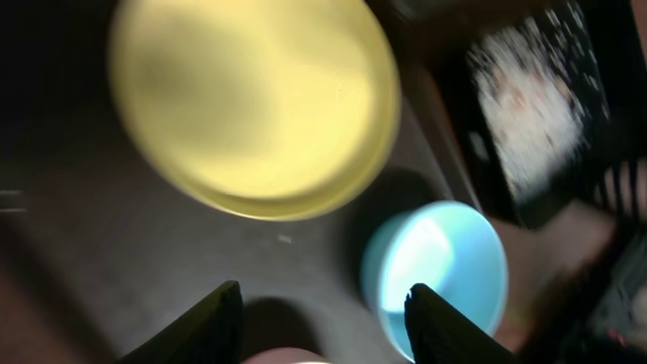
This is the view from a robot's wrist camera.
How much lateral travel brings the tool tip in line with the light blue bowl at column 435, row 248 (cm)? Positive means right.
9.6
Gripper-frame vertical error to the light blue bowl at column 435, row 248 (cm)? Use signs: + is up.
-10.6
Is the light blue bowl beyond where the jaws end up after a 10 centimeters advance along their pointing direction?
yes
